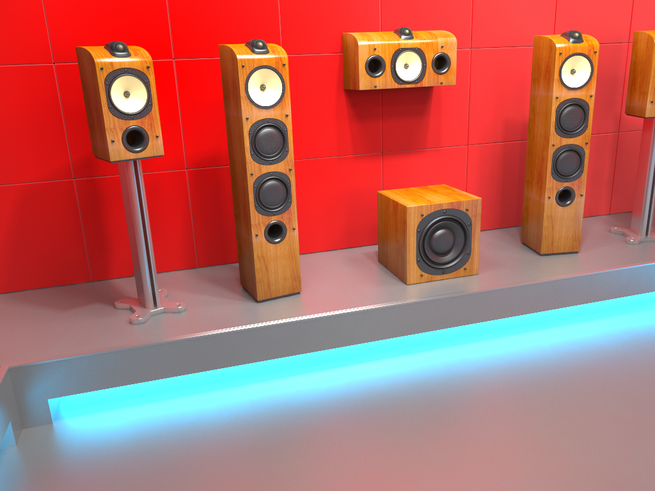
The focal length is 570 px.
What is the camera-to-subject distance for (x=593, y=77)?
2578 millimetres

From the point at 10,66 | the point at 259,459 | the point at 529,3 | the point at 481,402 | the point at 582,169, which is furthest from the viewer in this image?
the point at 529,3

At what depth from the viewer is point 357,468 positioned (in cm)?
176

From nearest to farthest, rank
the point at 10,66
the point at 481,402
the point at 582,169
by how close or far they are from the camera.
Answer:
the point at 481,402 < the point at 10,66 < the point at 582,169

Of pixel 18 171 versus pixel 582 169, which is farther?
pixel 582 169

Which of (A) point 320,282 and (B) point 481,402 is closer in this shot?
(B) point 481,402

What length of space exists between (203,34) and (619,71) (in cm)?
233

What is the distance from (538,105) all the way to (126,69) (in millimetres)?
1863

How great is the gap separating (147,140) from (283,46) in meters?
0.91

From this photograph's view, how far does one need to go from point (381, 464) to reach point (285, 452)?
1.03 ft

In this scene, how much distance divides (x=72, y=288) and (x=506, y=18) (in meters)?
2.56

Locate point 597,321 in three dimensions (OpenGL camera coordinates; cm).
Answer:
(127, -36, -266)

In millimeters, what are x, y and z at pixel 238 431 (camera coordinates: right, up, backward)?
(-306, -642, -1961)

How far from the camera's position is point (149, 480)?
5.71 feet

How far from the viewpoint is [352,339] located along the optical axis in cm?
231

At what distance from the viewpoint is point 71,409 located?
2132 mm

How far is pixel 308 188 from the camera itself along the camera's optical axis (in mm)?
2906

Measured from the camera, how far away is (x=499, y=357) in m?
2.37

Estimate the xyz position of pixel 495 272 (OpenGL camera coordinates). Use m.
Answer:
(0.78, -0.12, -2.63)

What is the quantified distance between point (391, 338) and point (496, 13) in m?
1.79

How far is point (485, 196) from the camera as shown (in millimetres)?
3218

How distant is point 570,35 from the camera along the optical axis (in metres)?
2.54

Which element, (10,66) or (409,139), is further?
(409,139)
